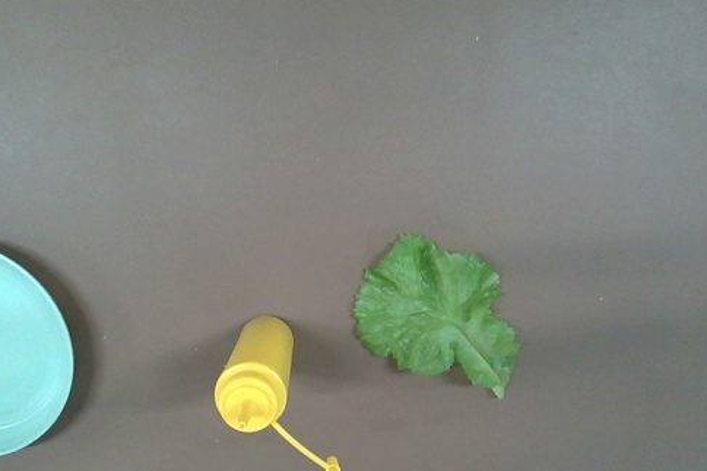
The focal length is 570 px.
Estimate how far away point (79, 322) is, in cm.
49.7
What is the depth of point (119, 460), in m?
0.532
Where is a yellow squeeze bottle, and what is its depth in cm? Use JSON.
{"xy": [250, 394], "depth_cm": 35.6}
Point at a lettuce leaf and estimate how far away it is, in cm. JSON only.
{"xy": [422, 310], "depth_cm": 49.0}
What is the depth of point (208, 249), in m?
0.481
